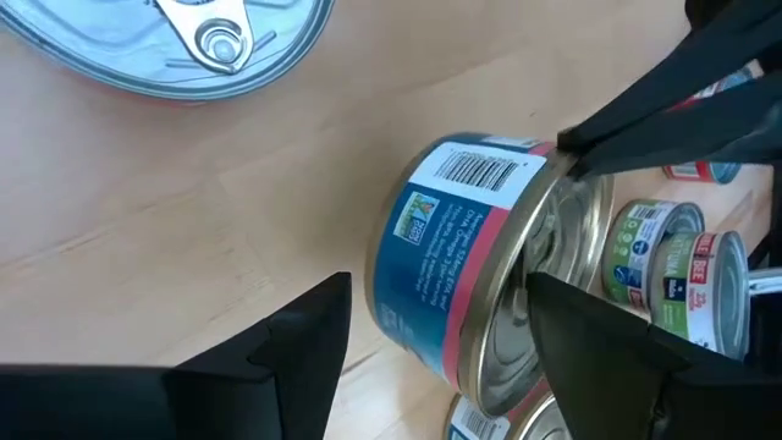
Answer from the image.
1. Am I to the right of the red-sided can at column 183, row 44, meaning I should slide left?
Yes
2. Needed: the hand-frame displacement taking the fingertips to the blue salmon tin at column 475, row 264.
Estimate: 0.9 cm right, 1.5 cm up and 1.3 cm back.
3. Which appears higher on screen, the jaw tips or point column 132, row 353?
The jaw tips are higher in the picture.
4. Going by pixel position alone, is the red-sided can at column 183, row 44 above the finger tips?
Yes.
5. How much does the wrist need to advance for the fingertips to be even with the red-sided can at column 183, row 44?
Roughly 0.7 cm ahead of the tips.
